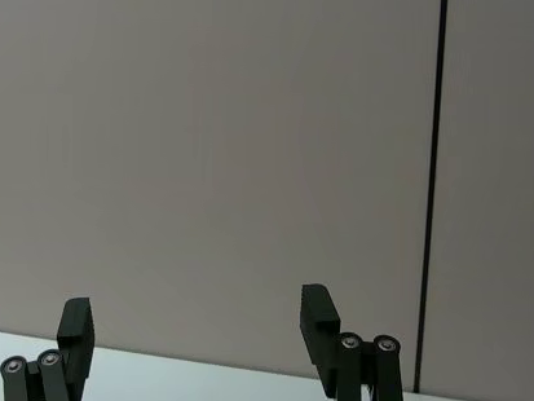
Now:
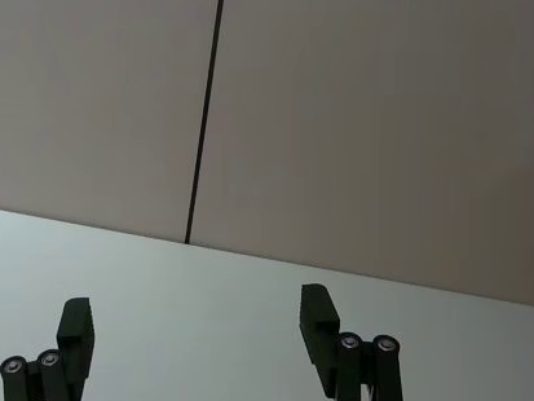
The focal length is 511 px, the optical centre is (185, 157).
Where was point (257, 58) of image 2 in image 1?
[514, 182]
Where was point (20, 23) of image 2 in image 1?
[219, 174]
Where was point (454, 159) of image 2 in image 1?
out of view
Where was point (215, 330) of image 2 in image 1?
out of view
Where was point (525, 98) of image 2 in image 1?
out of view
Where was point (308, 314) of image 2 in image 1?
on the gripper
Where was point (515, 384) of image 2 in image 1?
out of view
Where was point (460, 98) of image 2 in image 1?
out of view
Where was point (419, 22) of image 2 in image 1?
out of view
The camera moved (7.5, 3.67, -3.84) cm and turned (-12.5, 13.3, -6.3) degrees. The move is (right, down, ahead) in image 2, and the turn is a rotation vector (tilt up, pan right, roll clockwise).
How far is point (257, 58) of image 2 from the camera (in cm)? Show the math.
Match in image 1: (514, 182)
Lens distortion: small
Corrected for the turn = (514, 182) rotated by (12.5, -13.3, 6.3) degrees = (369, 99)
Parallax in x = 369 − 257 = 112 px
Pixels from centre = 369 − 185 = 184 px
Depth = (focal length × move right − pixels from centre × move ahead) ÷ parallax = (511 × 7.5 − 184 × (-3.84)) ÷ 112 = (3832.5 − (-706.56)) ÷ 112 = 4539.06 ÷ 112 = 40.5 cm
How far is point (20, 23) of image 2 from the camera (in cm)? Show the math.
Match in image 1: (219, 174)
Lens distortion: small
Corrected for the turn = (219, 174) rotated by (12.5, -13.3, 6.3) degrees = (103, 58)
Parallax in x = 103 − 20 = 83 px
Pixels from centre = 103 − 185 = -82 px
Depth = (focal length × move right − pixels from centre × move ahead) ÷ parallax = (511 × 7.5 − (-82) × (-3.84)) ÷ 83 = (3832.5 − 314.88) ÷ 83 = 3517.62 ÷ 83 = 42.4 cm
